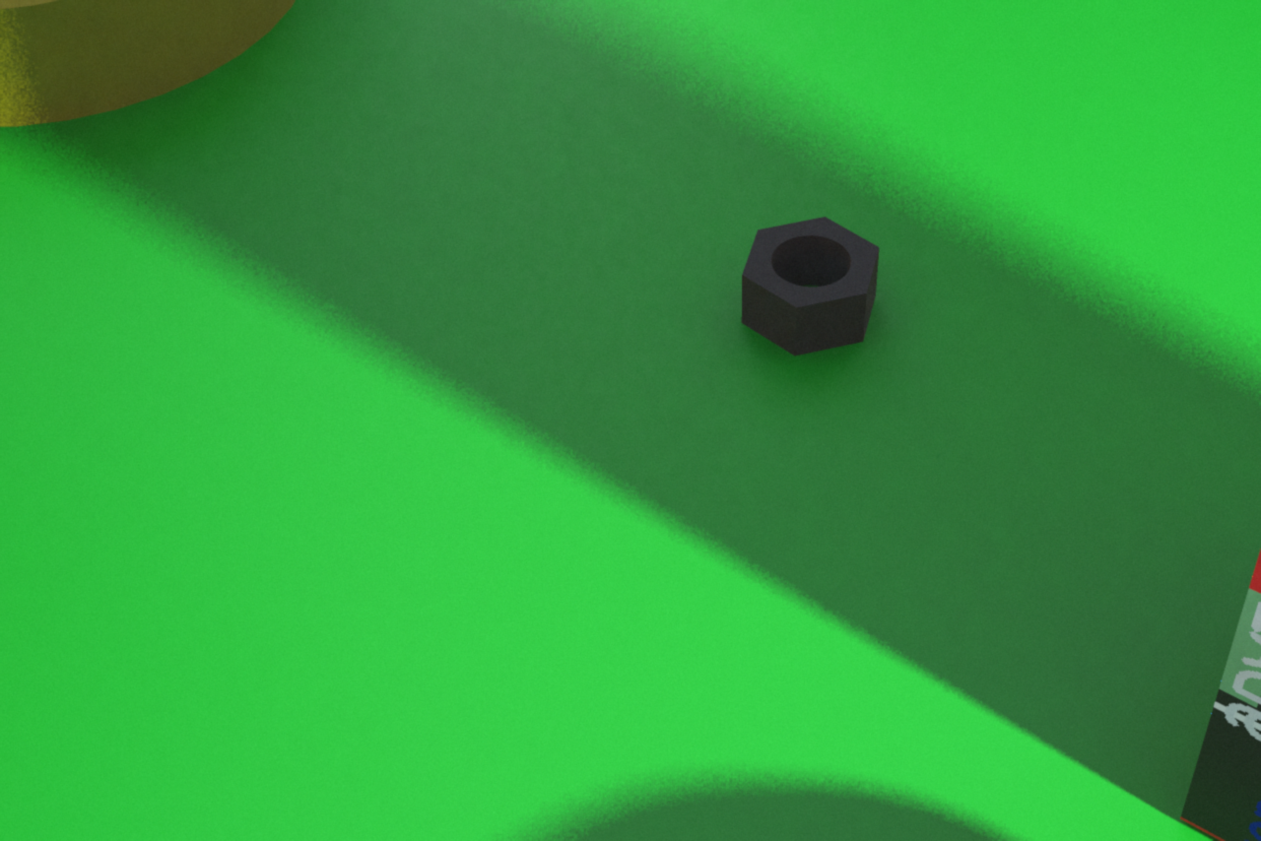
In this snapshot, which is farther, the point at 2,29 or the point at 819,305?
the point at 2,29

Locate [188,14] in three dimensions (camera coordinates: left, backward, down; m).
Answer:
(0.079, -0.345, -0.073)

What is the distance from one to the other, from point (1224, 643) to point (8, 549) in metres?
0.17

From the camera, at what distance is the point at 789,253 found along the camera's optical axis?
30.1 centimetres

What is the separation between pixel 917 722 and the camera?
0.25 meters

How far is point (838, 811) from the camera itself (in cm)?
23.7

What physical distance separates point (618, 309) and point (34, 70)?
0.12 meters

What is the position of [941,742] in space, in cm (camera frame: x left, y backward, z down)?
(-3.9, -24.4, 4.1)

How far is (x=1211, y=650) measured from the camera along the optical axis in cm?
25.3

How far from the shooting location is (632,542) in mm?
269

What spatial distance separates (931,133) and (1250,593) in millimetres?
148

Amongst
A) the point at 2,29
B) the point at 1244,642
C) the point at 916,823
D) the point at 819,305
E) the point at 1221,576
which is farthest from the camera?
the point at 2,29

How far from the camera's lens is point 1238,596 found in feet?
0.85

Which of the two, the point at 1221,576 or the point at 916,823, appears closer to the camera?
the point at 916,823

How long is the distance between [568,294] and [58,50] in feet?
0.34

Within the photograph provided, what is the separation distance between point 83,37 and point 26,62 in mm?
11

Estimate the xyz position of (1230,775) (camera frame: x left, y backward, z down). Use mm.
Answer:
(-70, -223, 41)

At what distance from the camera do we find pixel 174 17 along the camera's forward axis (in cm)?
34.3

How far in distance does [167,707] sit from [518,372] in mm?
76

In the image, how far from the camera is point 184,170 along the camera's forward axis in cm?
33.4

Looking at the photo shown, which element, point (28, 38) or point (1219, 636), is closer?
point (1219, 636)

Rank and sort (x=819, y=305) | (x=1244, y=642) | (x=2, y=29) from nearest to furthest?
(x=1244, y=642), (x=819, y=305), (x=2, y=29)

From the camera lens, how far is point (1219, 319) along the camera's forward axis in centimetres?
29.8
